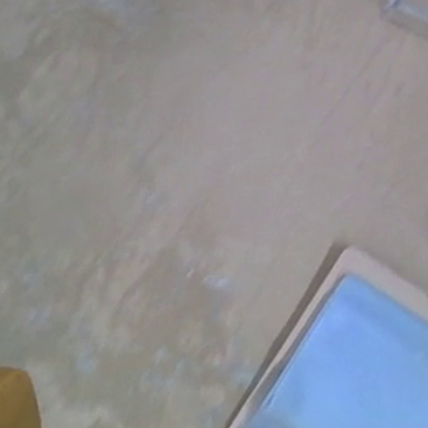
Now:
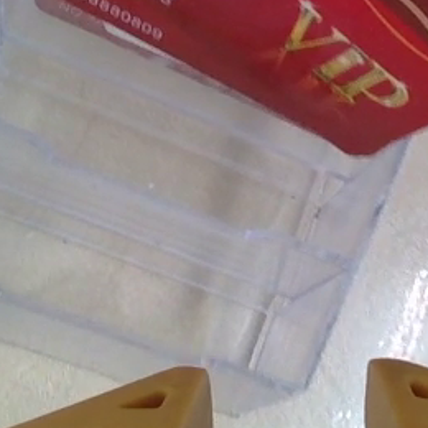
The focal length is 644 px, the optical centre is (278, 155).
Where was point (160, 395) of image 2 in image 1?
on the gripper
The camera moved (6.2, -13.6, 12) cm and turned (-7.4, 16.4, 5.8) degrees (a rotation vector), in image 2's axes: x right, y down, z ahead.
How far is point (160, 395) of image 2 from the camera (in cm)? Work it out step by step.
In image 1: it moves with the camera, so can't triangulate
Depth ≈ 8.1 cm
